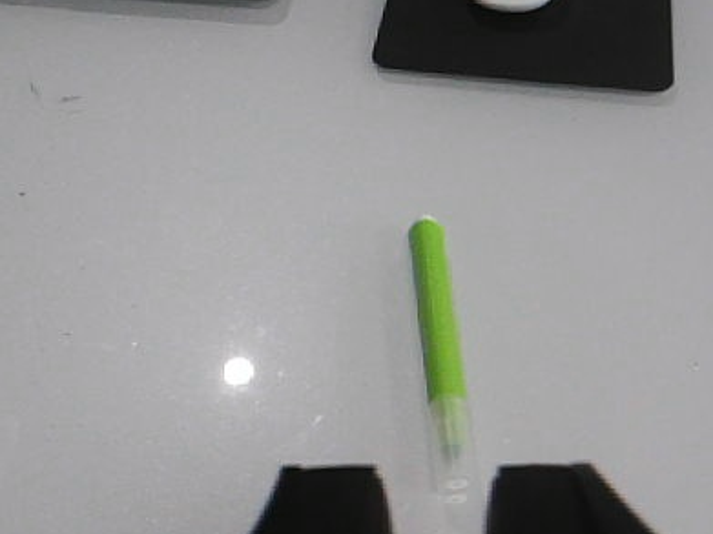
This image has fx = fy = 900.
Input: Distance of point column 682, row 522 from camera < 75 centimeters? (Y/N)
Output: Y
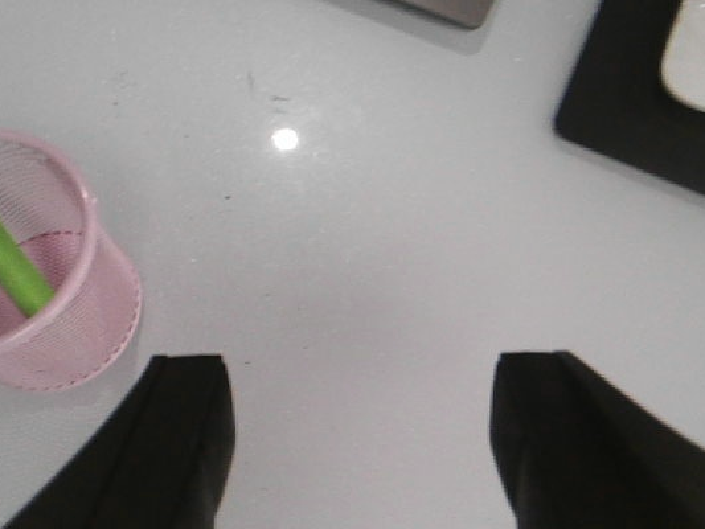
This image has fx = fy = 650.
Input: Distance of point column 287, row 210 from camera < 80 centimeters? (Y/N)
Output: Y
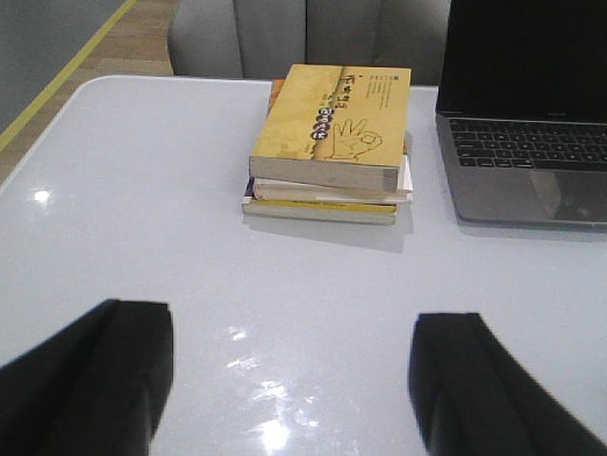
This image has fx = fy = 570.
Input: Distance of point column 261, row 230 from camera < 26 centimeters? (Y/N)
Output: N
